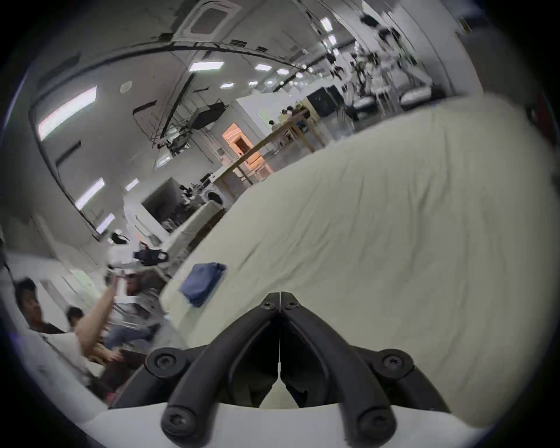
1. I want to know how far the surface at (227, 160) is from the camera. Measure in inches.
It's 296.2 inches away.
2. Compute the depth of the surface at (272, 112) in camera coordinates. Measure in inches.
254.4 inches or so.
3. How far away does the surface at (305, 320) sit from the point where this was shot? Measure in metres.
Close to 0.078 metres.
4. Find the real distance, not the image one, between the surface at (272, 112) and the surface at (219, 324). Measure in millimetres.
Approximately 8119 millimetres.
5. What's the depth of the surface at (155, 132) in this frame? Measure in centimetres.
Close to 471.6 centimetres.
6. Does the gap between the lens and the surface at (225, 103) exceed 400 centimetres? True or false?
true
